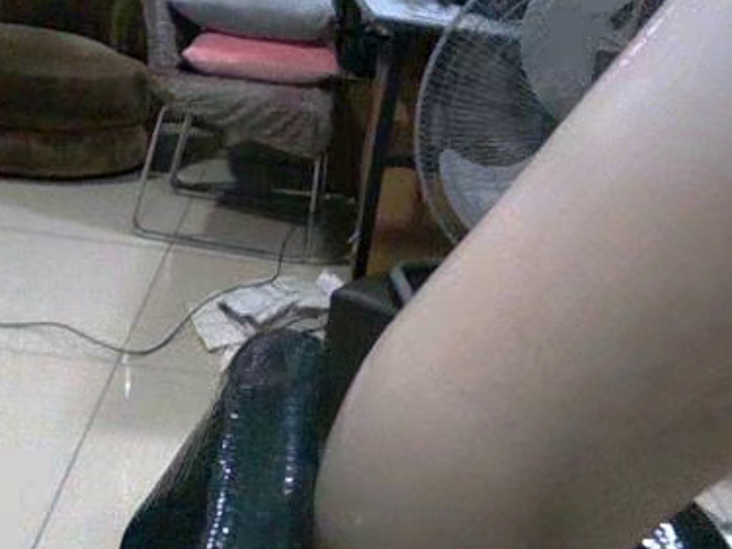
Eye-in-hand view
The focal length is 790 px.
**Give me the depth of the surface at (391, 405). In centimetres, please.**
6.0 cm.

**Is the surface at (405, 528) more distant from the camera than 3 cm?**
Yes.

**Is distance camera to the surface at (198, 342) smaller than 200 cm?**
Yes.

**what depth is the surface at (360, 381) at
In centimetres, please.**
6.5 cm.

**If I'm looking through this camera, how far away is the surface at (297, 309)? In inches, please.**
55.9 in.

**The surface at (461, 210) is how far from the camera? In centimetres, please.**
100.2 cm.

